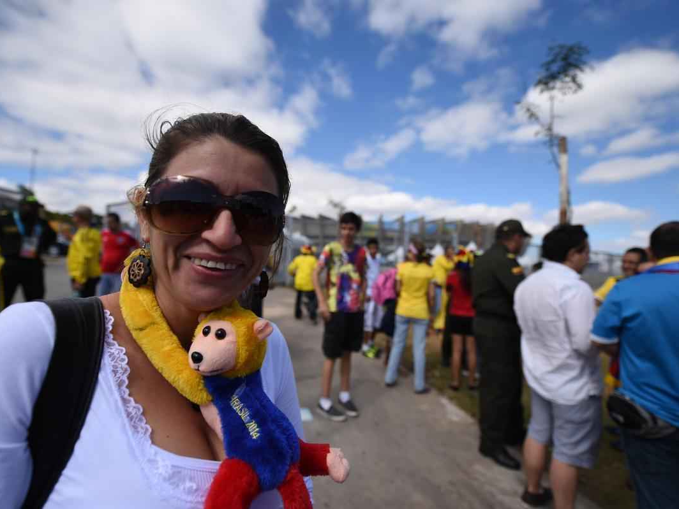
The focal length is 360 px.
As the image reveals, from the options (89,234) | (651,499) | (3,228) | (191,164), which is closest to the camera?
(191,164)

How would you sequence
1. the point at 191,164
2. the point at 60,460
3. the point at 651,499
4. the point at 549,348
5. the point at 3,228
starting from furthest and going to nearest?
the point at 3,228, the point at 549,348, the point at 651,499, the point at 191,164, the point at 60,460

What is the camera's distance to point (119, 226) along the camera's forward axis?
6359 mm

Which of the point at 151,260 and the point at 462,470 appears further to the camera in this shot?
the point at 462,470

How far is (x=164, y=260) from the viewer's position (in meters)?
1.04

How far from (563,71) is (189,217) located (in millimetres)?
10829

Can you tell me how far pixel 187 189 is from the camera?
1.02 m

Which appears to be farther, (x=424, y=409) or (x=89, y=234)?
(x=89, y=234)

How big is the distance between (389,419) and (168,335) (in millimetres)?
3811

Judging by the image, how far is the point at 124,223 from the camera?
14020 millimetres

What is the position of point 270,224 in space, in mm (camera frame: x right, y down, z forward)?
(-218, -96, 1127)

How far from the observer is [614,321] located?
2.43 m

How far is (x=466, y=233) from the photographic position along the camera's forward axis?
14.5 metres

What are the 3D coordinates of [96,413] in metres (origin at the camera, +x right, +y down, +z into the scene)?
(-0.56, 0.37, 0.82)

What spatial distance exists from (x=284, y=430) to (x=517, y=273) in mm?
3271

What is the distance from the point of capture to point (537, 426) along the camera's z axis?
9.95 ft

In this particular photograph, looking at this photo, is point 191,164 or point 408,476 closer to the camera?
point 191,164

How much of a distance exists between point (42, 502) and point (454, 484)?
3.29 meters

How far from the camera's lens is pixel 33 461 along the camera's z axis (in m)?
0.77

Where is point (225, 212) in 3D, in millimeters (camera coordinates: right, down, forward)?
(-331, -121, 1030)

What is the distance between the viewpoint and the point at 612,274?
12.9 metres

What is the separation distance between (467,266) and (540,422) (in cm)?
255

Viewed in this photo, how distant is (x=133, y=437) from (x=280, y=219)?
0.72 meters
